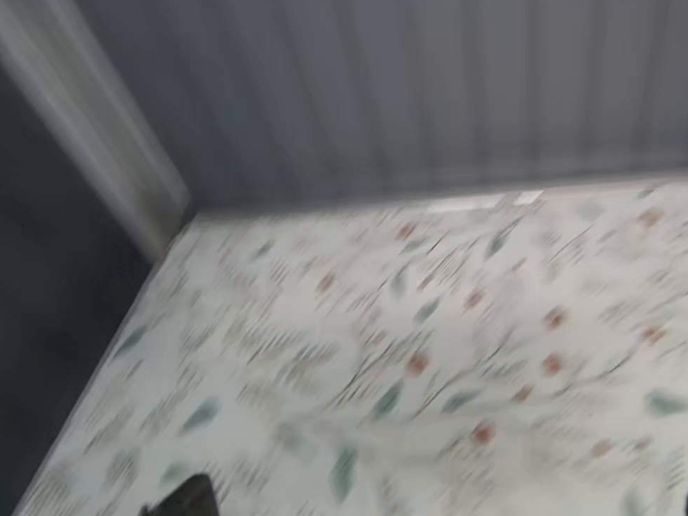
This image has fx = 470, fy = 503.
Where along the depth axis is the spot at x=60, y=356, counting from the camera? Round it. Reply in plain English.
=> The estimated depth of the spot at x=60, y=356 from the camera is 51 centimeters.
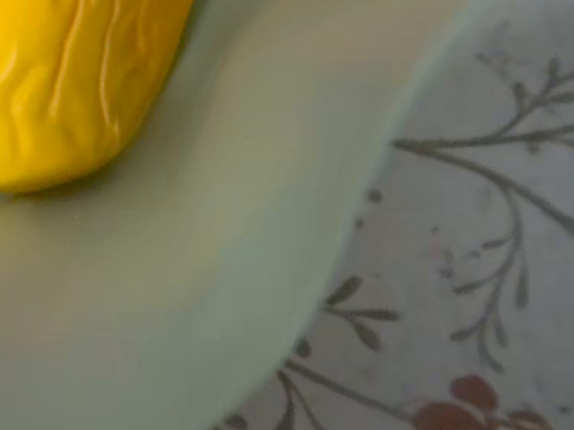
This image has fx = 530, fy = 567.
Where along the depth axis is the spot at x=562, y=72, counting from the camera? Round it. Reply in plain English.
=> The estimated depth of the spot at x=562, y=72 from the camera is 11 centimeters.
